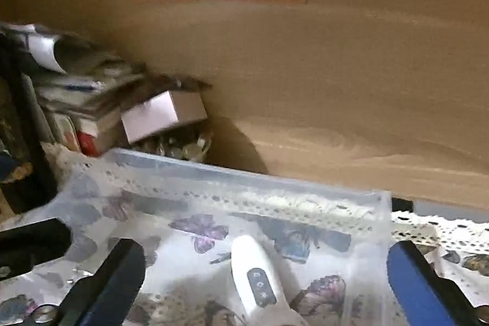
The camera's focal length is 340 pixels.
gripper opening for the box located at <178, 108>:
4 cm
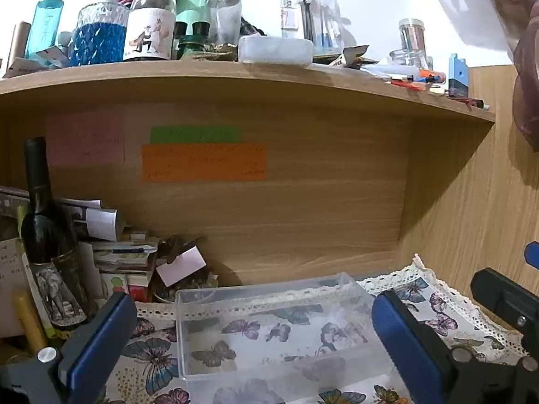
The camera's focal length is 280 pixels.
gripper opening for the orange note located at <176, 162>:
6 cm
